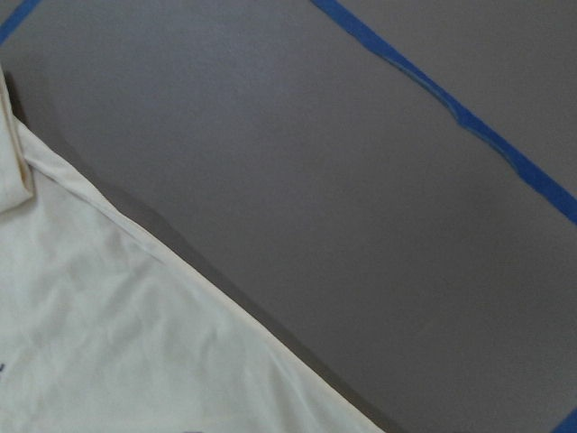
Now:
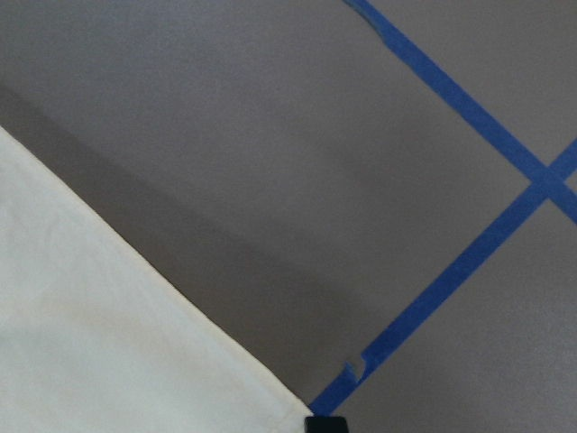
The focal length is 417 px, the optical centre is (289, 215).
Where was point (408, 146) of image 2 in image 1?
[546, 272]
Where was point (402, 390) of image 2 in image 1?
out of view
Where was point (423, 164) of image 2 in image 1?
[561, 290]
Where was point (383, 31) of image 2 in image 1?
[515, 161]
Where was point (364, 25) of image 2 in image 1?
[496, 155]
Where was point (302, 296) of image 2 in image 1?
[445, 417]
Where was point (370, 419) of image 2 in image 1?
out of view
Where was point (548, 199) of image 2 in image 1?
out of view
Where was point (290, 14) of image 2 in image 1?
[423, 146]
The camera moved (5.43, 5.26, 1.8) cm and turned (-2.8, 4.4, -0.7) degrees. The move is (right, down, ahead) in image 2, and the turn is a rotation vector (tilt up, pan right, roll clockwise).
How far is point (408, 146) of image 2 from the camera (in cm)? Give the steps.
Match in image 1: (546, 272)
Lens distortion: small
Corrected for the turn = (546, 272) rotated by (2.8, -4.4, 0.7) degrees = (502, 252)
Disparity in y = 252 − 146 = 106 px
Pixels from centre = 252 − 215 = 37 px
Depth = (focal length × move down − pixels from centre × move ahead) ÷ disparity = (417 × 5.26 − 37 × 1.8) ÷ 106 = (2193.42 − 66.6) ÷ 106 = 2126.82 ÷ 106 = 20.1 cm
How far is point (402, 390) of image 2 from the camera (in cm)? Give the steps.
Match in image 1: out of view, so can't triangulate
Depth ≈ 19.3 cm
